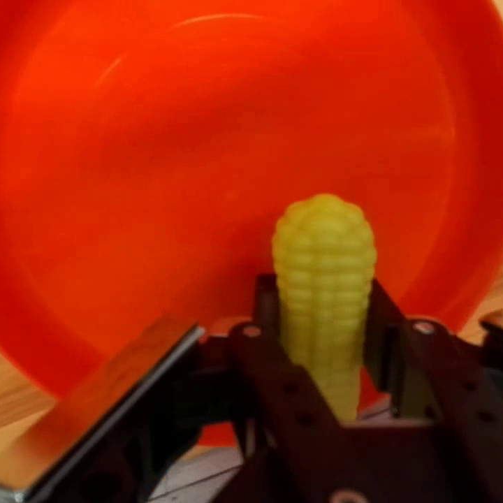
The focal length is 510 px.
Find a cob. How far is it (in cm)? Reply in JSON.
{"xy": [324, 249], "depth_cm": 14.3}
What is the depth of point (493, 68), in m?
0.169
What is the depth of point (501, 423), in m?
0.086
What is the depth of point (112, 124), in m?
0.172
